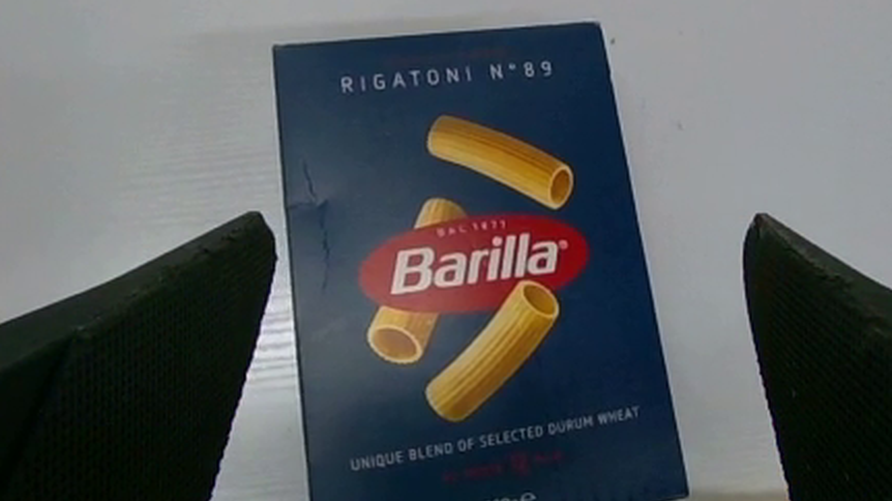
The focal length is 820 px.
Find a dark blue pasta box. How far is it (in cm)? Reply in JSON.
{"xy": [483, 365], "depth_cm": 29.7}
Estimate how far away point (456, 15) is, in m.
0.417
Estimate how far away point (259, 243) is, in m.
0.143
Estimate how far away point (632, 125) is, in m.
0.420
